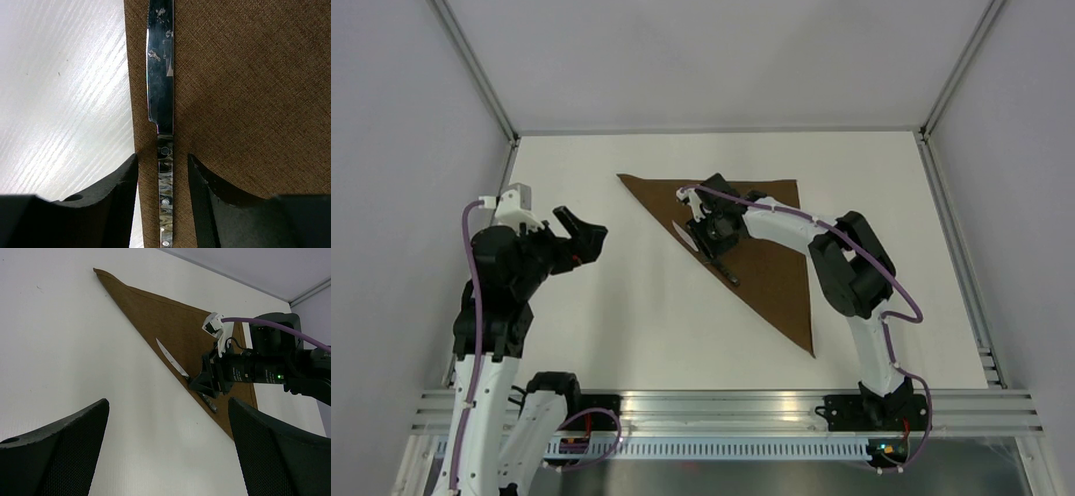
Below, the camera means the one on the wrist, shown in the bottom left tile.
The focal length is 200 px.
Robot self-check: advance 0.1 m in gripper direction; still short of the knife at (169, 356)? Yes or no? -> yes
